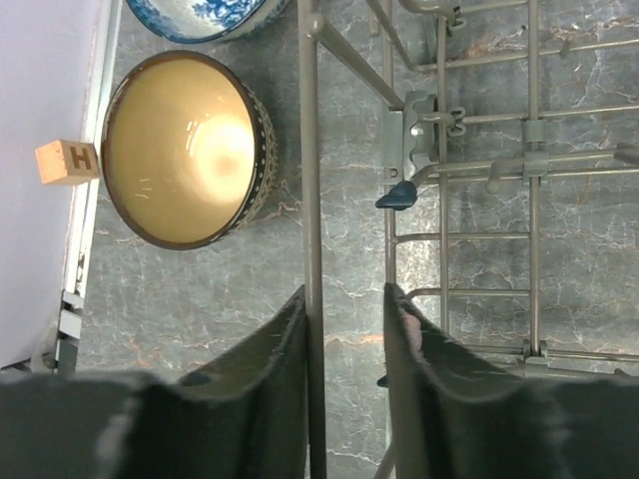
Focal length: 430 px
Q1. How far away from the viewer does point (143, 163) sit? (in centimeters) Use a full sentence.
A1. Point (143, 163) sits 28.3 cm from the camera.

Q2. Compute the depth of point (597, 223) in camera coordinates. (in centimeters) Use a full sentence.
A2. Point (597, 223) lies at roughly 21.7 cm from the camera.

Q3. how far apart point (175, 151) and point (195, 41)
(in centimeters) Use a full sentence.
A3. A string stretched from point (175, 151) to point (195, 41) would measure 7.6 cm.

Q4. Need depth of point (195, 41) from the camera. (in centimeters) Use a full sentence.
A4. Point (195, 41) has a depth from the camera of 24.5 cm.

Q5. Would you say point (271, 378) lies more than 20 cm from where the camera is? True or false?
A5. False.

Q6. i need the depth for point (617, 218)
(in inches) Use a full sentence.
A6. The distance from the camera to point (617, 218) is 8.4 in.

